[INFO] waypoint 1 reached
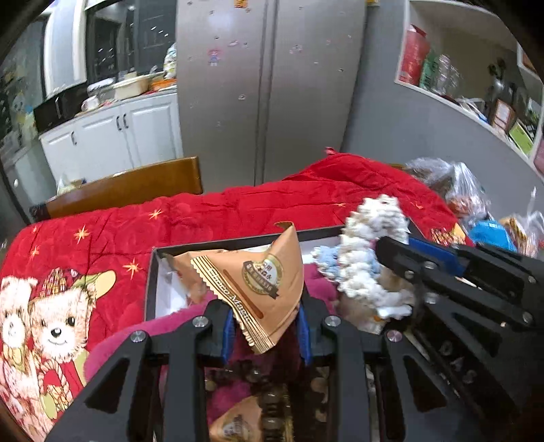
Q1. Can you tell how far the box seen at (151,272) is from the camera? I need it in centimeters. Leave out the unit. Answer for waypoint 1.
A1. 16.0

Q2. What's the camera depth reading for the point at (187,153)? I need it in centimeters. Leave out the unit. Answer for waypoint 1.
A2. 98.5

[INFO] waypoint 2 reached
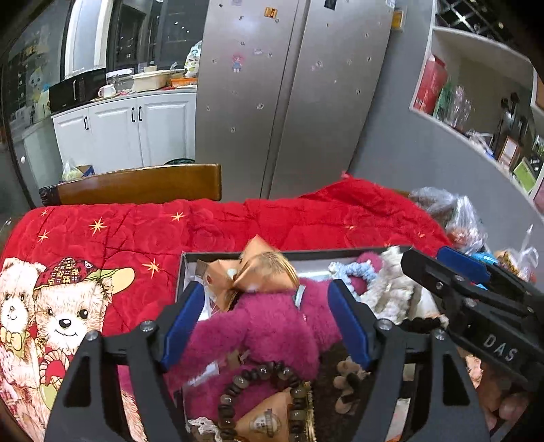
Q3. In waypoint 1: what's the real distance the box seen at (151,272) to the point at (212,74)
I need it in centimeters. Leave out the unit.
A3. 92.4

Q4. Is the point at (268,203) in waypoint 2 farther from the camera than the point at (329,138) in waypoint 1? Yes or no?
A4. no

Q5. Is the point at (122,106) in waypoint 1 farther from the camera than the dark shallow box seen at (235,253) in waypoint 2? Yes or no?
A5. yes

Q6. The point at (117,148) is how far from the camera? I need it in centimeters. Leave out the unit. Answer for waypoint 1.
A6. 115.6

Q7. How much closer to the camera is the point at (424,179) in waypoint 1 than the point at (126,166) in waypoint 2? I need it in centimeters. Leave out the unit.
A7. 88.9

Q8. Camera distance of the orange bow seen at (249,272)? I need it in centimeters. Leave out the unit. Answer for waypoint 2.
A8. 15.1

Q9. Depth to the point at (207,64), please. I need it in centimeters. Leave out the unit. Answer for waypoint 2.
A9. 68.3

